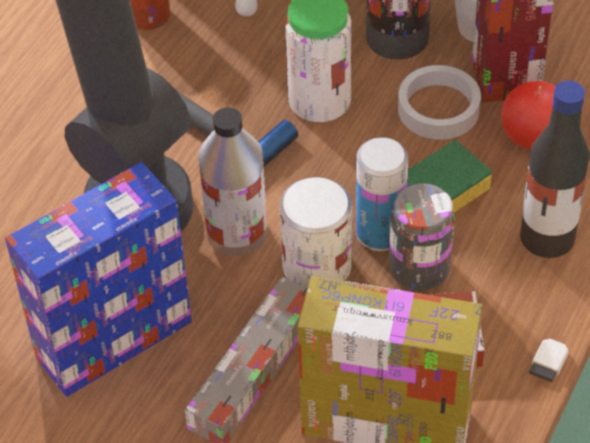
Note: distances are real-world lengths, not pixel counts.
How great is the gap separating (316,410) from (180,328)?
202 millimetres

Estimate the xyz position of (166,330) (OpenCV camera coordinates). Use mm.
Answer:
(-134, 114, 1749)

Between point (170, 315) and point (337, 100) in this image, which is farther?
point (337, 100)

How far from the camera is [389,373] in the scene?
61.39 inches

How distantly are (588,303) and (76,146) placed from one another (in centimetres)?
56.3

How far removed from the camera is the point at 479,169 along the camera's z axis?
185.1 centimetres

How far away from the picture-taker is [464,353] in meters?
1.51

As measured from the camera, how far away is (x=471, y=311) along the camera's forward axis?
153.9cm

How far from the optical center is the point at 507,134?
189.2 centimetres

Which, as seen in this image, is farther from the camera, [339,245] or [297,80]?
[297,80]

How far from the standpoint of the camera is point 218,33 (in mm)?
2035

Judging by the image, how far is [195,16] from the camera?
6.741 feet

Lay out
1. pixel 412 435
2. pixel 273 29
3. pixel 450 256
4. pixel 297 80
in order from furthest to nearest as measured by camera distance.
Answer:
1. pixel 273 29
2. pixel 297 80
3. pixel 450 256
4. pixel 412 435

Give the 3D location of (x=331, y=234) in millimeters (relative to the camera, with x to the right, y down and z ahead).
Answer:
(37, 14, 1713)

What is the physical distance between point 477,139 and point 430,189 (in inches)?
8.15

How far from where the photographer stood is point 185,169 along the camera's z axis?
1.90 meters

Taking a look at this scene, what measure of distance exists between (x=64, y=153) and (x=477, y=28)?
49.6 centimetres
